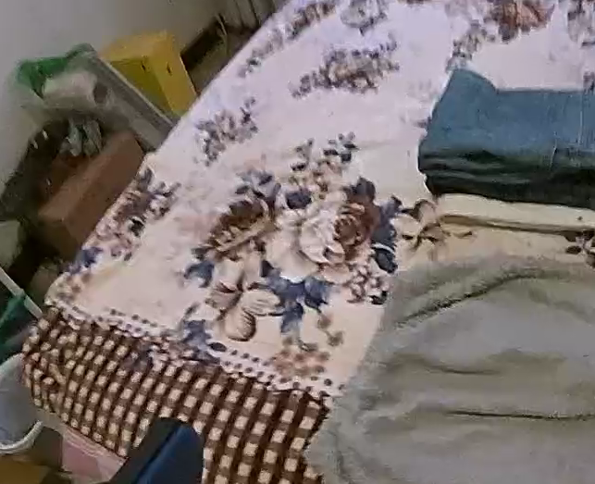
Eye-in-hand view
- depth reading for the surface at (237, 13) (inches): 94
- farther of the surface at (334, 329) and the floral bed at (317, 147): floral bed at (317, 147)
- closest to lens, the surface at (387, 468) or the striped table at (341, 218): Not in view.
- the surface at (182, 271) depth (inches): 35
